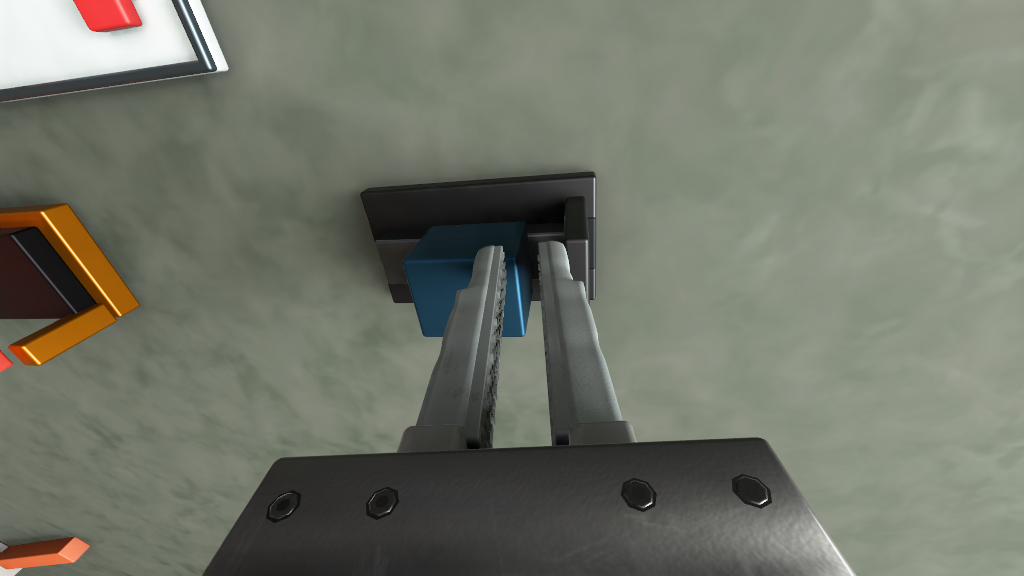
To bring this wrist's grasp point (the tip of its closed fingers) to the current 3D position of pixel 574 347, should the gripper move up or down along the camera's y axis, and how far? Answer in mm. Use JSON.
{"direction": "down", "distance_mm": 27}

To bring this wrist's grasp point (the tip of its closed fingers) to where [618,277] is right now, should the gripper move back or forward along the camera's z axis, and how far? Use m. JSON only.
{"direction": "forward", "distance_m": 0.079}

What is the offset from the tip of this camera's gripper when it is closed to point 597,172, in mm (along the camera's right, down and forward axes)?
(44, -53, 47)

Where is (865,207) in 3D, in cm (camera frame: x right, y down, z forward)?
(19.1, -4.3, 20.5)

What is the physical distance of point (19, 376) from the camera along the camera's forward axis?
402 millimetres

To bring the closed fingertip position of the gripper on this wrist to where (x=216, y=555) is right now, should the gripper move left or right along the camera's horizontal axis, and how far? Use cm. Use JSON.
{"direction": "left", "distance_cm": 4.5}

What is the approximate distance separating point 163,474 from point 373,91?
55.8 centimetres

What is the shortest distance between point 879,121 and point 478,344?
0.225m

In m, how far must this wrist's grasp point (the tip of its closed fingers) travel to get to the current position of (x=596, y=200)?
0.081

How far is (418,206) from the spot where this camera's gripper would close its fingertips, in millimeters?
92

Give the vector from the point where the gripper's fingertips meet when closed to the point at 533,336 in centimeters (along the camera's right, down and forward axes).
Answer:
(1.2, 4.8, 11.3)

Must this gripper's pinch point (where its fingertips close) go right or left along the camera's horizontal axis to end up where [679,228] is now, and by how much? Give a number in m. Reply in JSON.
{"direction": "right", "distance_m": 0.095}

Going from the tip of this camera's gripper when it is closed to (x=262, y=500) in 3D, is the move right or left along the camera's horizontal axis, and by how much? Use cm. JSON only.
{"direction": "left", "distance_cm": 4.2}

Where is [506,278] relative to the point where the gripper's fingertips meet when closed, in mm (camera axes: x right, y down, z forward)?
(-7, 8, 7)

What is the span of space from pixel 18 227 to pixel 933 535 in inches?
30.18

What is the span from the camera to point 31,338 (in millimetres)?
261

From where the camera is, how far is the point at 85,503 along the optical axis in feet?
1.802

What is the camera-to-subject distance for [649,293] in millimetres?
249

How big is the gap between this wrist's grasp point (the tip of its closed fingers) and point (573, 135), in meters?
0.086

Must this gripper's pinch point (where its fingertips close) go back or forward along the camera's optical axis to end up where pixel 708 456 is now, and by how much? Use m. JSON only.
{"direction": "back", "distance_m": 0.111}
